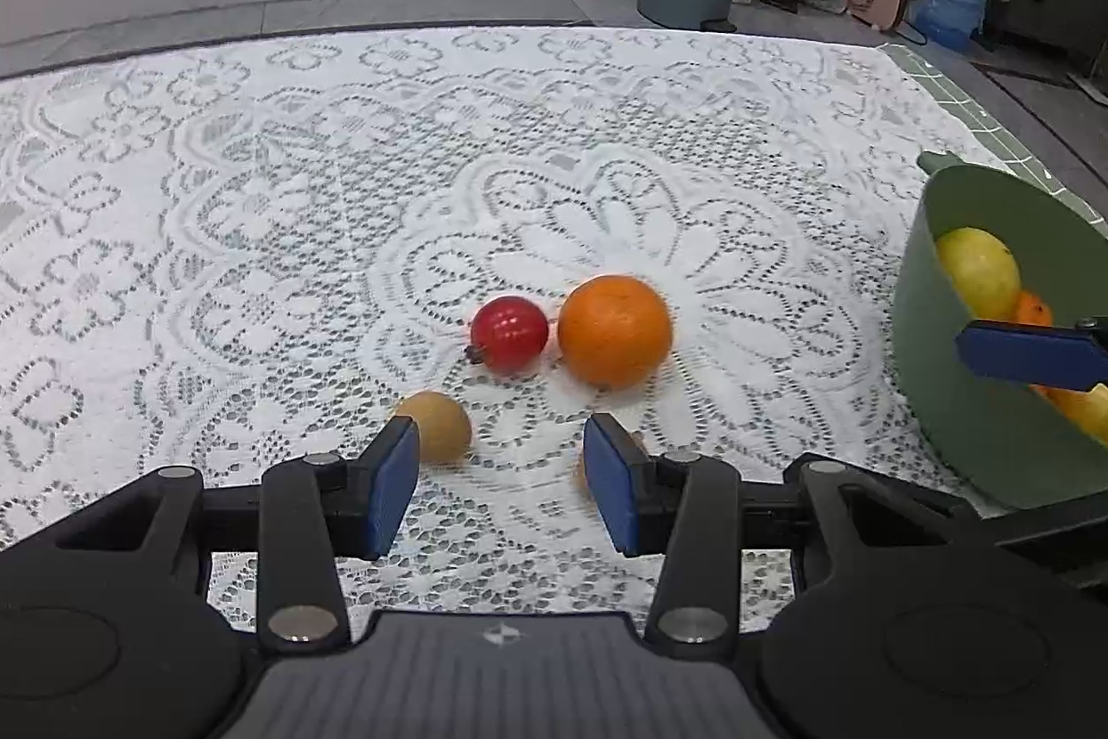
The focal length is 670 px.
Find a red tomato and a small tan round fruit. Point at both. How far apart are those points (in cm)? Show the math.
Red tomato: at (508, 326), depth ≈ 26.3 cm
Small tan round fruit: at (444, 431), depth ≈ 23.2 cm
Offset across the image ≈ 4.2 cm
Depth offset = 26.3 − 23.2 = 3.1 cm
Distance = √(offset across the image² + depth offset²) = √(4.2² + 3.1²) = 5.2 cm
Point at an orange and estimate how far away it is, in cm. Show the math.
Location: (612, 330)
Edge pixels: (557, 332), (672, 332)
Size in the image = 672 − 557 = 115 px
Actual size ≈ 4.6 cm
Distance = focal length × actual size / size in the image = 670 × 4.6 / 115 = 26.8 cm
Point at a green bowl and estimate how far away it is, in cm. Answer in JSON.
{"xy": [993, 431], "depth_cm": 20.8}
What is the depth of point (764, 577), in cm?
21.4
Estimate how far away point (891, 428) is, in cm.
26.9
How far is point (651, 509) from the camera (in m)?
0.099
